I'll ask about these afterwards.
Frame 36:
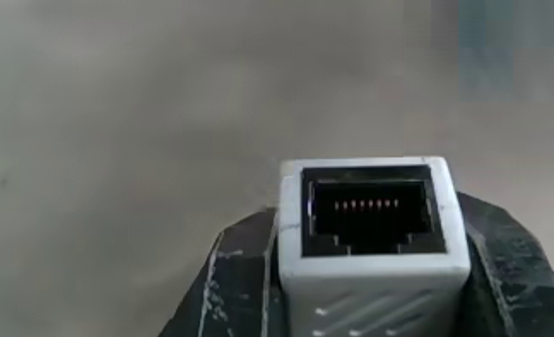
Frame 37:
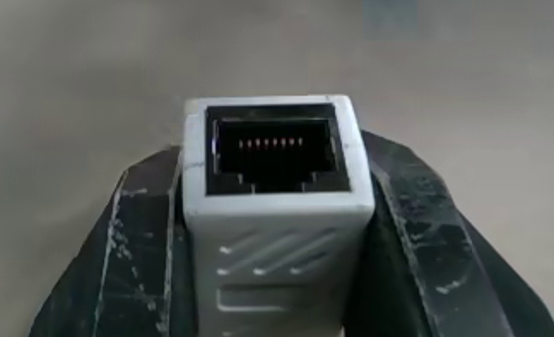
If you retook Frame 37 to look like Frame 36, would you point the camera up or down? up
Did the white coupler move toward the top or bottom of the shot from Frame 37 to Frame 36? bottom
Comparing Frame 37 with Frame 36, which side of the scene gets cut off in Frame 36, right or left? right
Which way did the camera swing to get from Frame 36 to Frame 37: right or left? right
